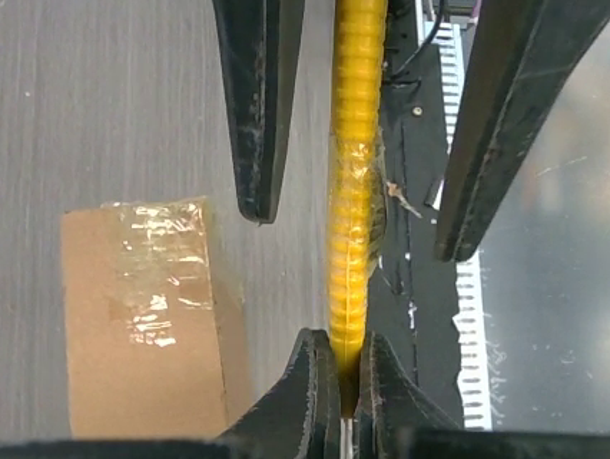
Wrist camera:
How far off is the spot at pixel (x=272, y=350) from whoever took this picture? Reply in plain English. The distance from the camera to the spot at pixel (x=272, y=350) is 50.2 centimeters.
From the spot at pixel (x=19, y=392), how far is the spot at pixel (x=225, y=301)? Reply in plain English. The segment joining the spot at pixel (x=19, y=392) and the spot at pixel (x=225, y=301) has a length of 28.1 centimeters.
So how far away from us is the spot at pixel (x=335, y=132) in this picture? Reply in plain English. Measured from the camera, the spot at pixel (x=335, y=132) is 11.7 centimeters away.
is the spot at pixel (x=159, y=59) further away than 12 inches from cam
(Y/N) Y
